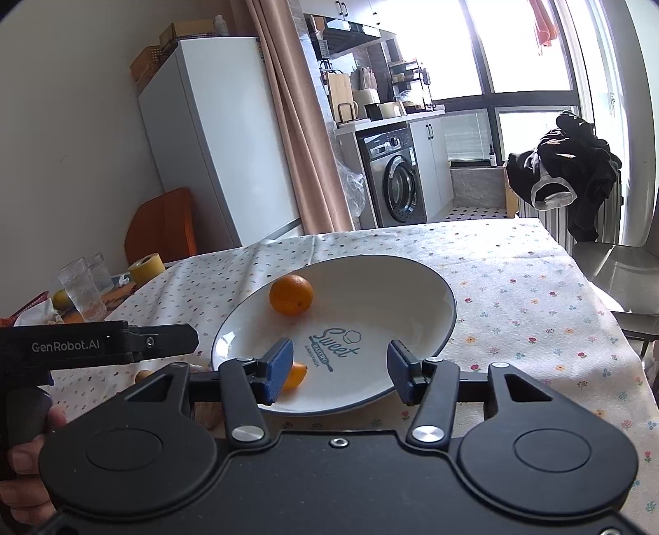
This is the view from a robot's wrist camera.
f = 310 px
Q: open gripper how much for the small orange at pixel (x=291, y=292)? I need it in m. Return JSON.
A: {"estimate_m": 0.045}
Q: Quick one: depth of the plate? I need it in m. Return JSON.
A: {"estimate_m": 0.305}
